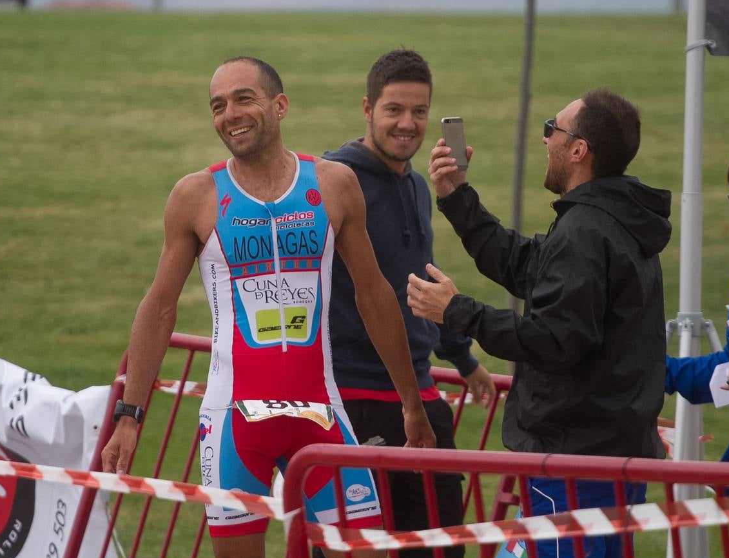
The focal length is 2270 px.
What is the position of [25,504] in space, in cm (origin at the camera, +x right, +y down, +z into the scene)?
(-161, 108, 1079)

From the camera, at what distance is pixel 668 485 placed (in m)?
6.23

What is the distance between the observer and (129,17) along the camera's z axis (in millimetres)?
62364

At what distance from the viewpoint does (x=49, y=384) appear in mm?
10872

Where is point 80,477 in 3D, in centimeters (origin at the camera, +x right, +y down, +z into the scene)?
(-99, 69, 789)

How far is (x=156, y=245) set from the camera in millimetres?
30433

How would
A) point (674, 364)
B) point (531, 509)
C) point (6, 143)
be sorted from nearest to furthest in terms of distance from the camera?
1. point (531, 509)
2. point (674, 364)
3. point (6, 143)

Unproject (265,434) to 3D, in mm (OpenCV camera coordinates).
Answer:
(-359, 563, 8195)

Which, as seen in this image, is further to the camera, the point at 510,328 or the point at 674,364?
the point at 674,364

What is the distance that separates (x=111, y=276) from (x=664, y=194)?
2065cm

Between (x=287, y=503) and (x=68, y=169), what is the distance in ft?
100

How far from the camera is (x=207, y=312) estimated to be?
25.5 meters

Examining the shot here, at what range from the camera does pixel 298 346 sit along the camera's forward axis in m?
8.34

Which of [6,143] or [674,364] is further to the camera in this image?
[6,143]

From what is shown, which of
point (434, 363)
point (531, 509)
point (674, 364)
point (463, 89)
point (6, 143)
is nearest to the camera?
point (531, 509)

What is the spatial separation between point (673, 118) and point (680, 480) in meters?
36.8

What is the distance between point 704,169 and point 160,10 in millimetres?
40704

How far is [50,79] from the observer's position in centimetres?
4636

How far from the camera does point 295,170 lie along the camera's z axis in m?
8.57

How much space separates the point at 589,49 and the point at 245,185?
46659 millimetres

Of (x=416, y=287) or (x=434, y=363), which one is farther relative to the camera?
(x=434, y=363)

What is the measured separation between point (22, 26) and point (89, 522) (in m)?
47.0

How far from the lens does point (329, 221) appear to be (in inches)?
333
